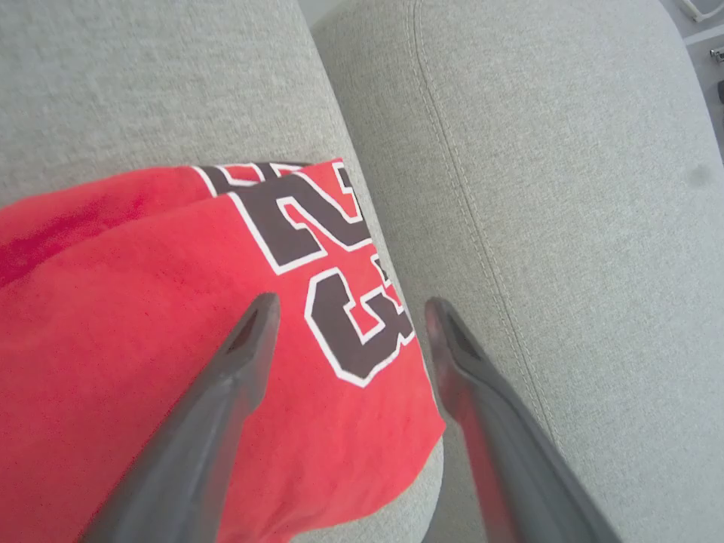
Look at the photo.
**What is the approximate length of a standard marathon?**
About 42.2 kilometres

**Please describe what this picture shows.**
The picture shows two dark, blurred gripper fingers positioned over a red garment bearing the number 23 in black with white outlines, which lies on grey upholstered furniture.

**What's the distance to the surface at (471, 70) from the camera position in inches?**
Estimated at 10.5 inches.

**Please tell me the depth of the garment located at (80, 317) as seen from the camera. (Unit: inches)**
The depth is 4.2 inches.

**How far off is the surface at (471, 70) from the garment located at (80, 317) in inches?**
That's roughly 10.9 inches.

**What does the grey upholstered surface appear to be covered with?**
Woven fabric

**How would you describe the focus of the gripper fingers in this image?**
The gripper fingers appear blurred and out of focus.

